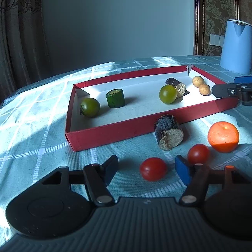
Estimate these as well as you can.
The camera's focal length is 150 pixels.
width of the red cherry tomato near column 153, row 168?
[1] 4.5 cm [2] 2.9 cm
[2]
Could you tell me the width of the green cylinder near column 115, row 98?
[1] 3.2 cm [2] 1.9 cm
[1]
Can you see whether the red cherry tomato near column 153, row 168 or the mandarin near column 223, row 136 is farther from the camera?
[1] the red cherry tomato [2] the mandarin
[2]
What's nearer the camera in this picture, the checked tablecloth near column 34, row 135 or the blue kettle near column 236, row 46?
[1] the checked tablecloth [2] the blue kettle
[1]
